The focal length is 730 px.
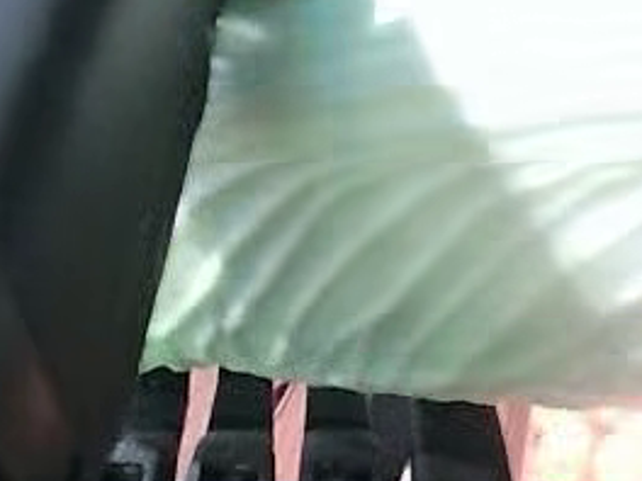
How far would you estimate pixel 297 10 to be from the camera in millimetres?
93

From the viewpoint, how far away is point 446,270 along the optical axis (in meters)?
0.094

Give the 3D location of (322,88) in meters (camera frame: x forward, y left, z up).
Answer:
(0.092, 0.000, 0.019)

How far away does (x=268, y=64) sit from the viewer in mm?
93

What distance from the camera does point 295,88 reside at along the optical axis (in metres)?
0.093

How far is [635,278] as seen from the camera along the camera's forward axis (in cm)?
8.9

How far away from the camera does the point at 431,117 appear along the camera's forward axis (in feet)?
0.293

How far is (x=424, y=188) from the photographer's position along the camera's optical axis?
3.58 inches

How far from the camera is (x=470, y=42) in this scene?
8.9cm

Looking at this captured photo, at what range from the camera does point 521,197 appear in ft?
0.292
